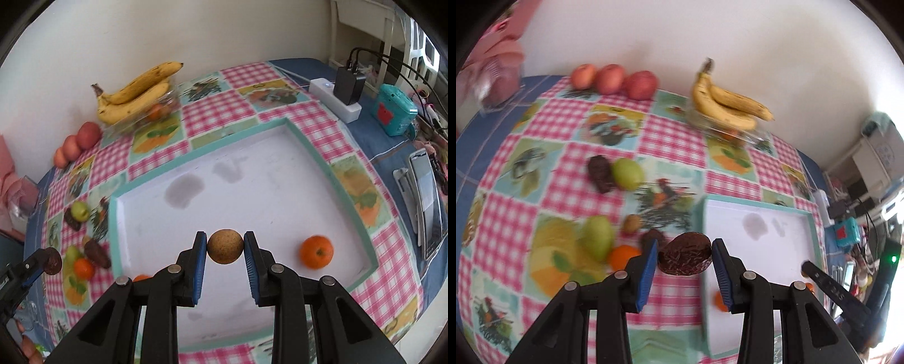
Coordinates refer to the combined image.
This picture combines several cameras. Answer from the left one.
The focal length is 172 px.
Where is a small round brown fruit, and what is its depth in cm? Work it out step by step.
Pixel: (225, 247)
Endpoints: (209, 238), (241, 254)
Size in pixels = sqrt((241 - 209)^2 + (254 - 238)^2) = 36 px
Physical size ≈ 2.3 cm
Depth = focal length * physical size / size in pixels = 172 * 2.3 / 36 = 11.0 cm
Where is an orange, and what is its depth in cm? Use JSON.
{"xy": [316, 252], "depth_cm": 13.7}
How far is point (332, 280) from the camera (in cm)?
6.0
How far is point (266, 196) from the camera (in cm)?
20.1
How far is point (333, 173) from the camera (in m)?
0.165
